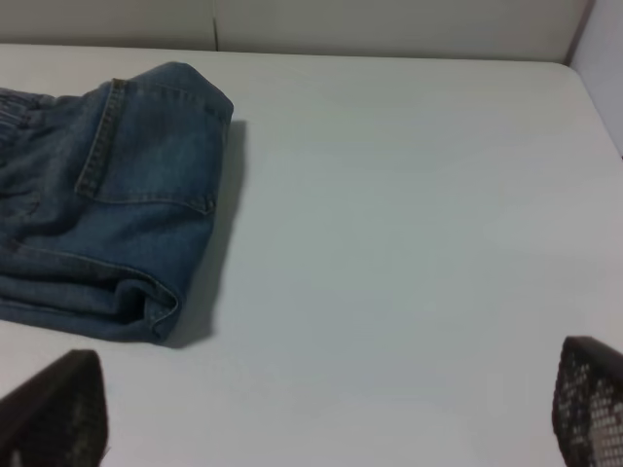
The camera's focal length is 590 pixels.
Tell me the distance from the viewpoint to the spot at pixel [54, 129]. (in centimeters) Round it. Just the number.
52
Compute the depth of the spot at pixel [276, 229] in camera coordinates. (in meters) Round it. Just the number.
0.50
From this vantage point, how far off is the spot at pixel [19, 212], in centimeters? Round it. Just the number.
45
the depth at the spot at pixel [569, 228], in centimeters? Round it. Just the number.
52
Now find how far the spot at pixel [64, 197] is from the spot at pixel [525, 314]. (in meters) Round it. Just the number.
0.36
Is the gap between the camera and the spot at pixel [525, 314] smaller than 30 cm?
no
